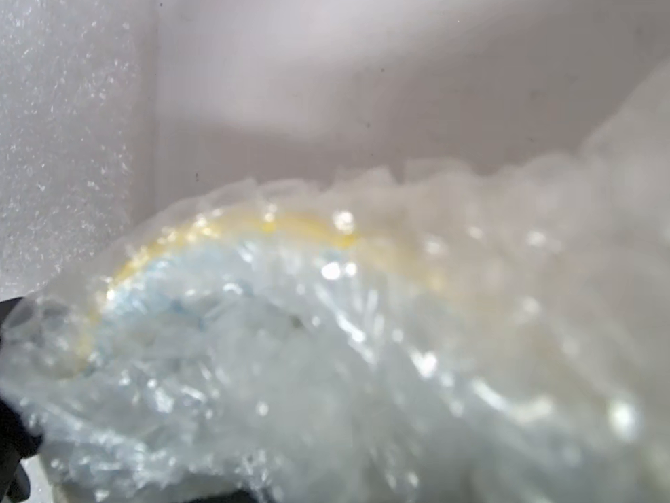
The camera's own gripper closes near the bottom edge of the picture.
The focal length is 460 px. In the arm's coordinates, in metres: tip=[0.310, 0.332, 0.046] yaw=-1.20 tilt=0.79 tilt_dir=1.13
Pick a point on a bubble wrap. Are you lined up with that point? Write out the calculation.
Bubble wrap: at (45, 30)
Spot straight below the gripper: (371, 481)
Gap right in the image ≈ -0.242 m
Gap up in the image ≈ 0.165 m
Image right, in the arm's axes = (cos(yaw), sin(yaw)) = (cos(-1.20), sin(-1.20)) = (0.362, -0.932)
Image up, in the arm's axes = (-sin(yaw), cos(yaw)) = (0.932, 0.362)
Move = gap right * image right + gap up * image up = -0.242 * (0.362, -0.932) + 0.165 * (0.932, 0.362) = (0.066, 0.285) m
New position = tip + move = (0.310, 0.332) + (0.066, 0.285) = (0.376, 0.617) m
Length of the move = sqrt(0.066^2 + 0.285^2) = 0.293 m
Lined up (within 0.02 m)? 0.293 >= 0.02, so no
